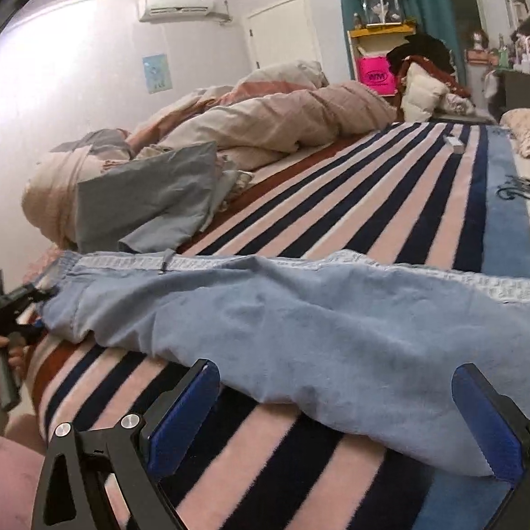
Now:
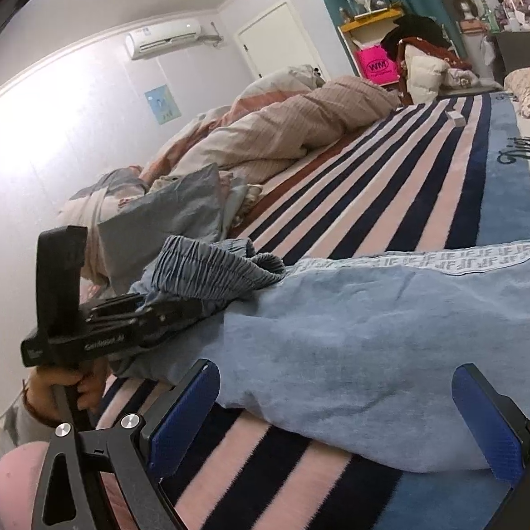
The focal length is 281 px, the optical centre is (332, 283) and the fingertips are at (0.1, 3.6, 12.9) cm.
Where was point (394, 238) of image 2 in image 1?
[401, 252]
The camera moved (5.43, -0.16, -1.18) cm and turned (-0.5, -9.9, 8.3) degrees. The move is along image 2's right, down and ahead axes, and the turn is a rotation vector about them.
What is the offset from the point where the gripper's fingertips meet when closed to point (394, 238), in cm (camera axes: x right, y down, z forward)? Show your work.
Match in image 1: (401, 252)
Lens distortion: small
Corrected for the turn = (401, 252) rotated by (0.5, 9.9, -8.3) degrees = (449, 234)
Shift in x = 449 − 394 = 55 px
Pixels from centre = 449 − 332 = 117 px
Depth = (focal length × move right − pixels from centre × move ahead) / shift = (281 × 5.43 − 117 × (-1.18)) / 55 = (1525.83 − (-138.06)) / 55 = 1663.89 / 55 = 30.3 cm
Right of the camera ≈ 6.9 cm
Down from the camera ≈ -5.1 cm
From the fingertips = (right, down, depth) − fingertips = (6.9, -5.1, 30.3) − (0.1, 3.6, 12.9) = (6.8, -8.7, 17.4) cm
Between the fingers? no
